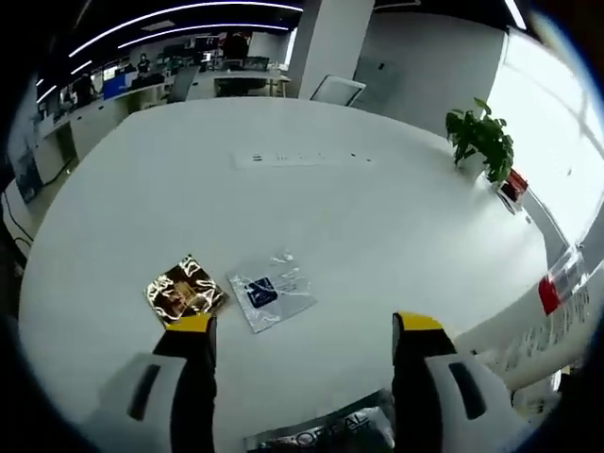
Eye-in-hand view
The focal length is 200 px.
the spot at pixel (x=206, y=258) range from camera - 17.2 cm
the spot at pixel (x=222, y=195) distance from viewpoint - 23.6 cm
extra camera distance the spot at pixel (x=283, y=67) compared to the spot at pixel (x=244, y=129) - 346.2 cm
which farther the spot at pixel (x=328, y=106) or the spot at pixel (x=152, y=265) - The spot at pixel (x=328, y=106)
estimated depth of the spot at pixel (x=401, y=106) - 222.6 cm
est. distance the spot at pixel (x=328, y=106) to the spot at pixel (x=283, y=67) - 471.3 cm
